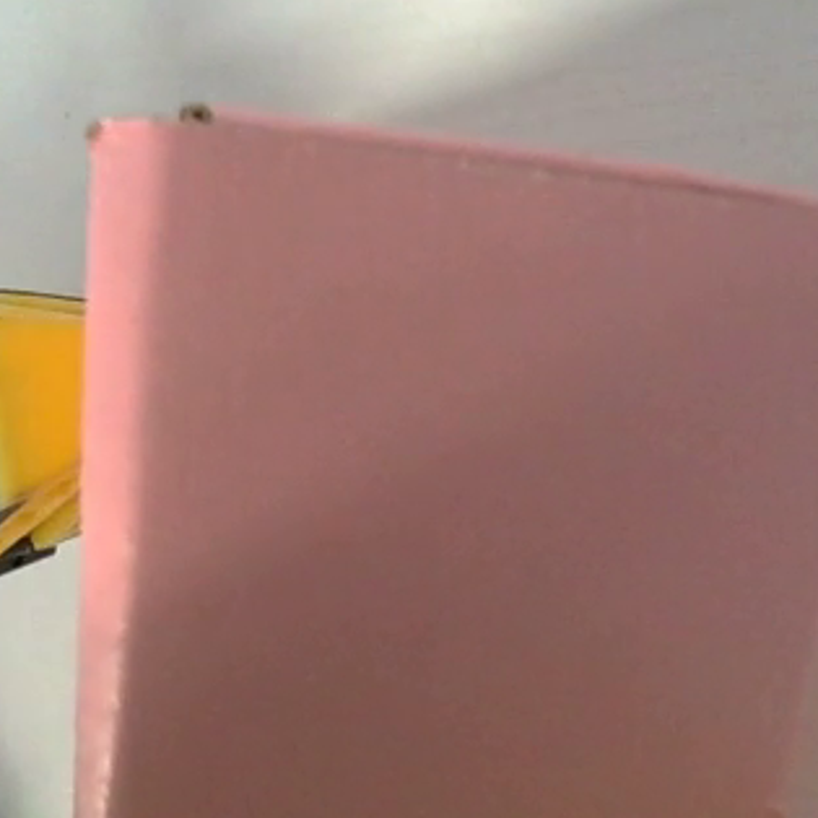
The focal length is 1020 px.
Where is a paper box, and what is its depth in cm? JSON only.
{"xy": [460, 570], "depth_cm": 5.5}
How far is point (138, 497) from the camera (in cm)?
5.2
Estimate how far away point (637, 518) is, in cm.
5.6
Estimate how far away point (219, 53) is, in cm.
26.5
